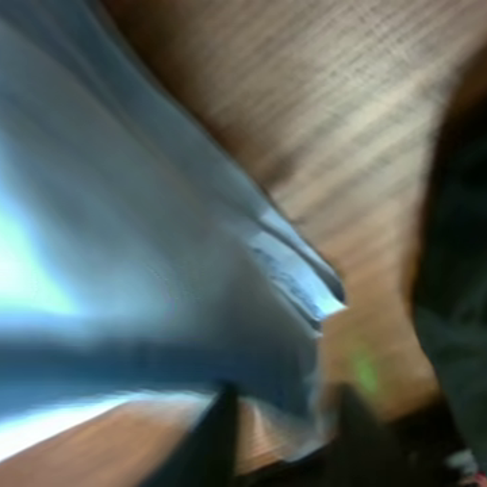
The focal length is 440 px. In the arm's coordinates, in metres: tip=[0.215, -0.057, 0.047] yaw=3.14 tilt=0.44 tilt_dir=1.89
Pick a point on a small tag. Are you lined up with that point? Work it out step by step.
Small tag: at (288, 271)
Going straight down, the gripper lands at: (261, 227)
Error right in the image ≈ 0.008 m
Error up in the image ≈ -0.021 m
Image right, in the arm's axes = (cos(yaw), sin(yaw)) = (cos(3.14), sin(3.14)) = (-1.000, 0.002)
Image up, in the arm's axes = (-sin(yaw), cos(yaw)) = (-0.002, -1.000)
Move = error right × image right + error up × image up = 0.008 × (-1.000, 0.002) + (-0.021) × (-0.002, -1.000) = (-0.008, 0.021) m
Goal = tip + move = (0.215, -0.057) + (-0.008, 0.021) = (0.207, -0.036) m
Length of the move = √((-0.008)² + 0.021²) = 0.022 m
Lined up (within 0.02 m)? 0.022 ≥ 0.02, so no
